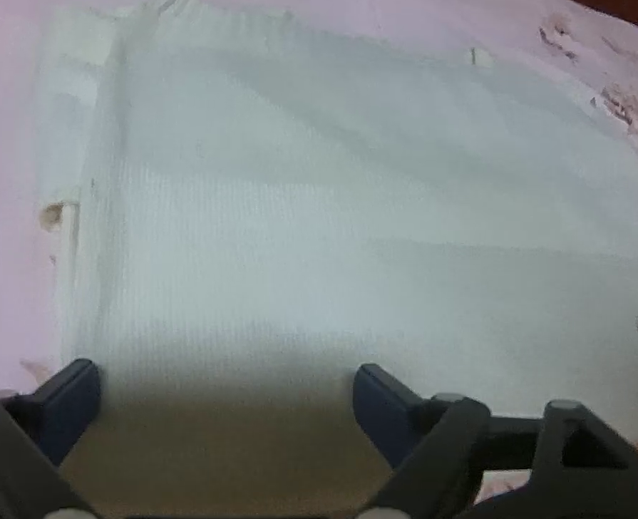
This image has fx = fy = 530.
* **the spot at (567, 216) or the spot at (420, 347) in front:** The spot at (420, 347).
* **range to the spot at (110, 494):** 13.8 centimeters.
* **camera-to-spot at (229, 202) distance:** 21.6 centimeters.
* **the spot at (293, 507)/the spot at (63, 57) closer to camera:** The spot at (293, 507).
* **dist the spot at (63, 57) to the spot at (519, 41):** 39.2 centimeters.
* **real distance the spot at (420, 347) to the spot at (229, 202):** 9.7 centimeters.
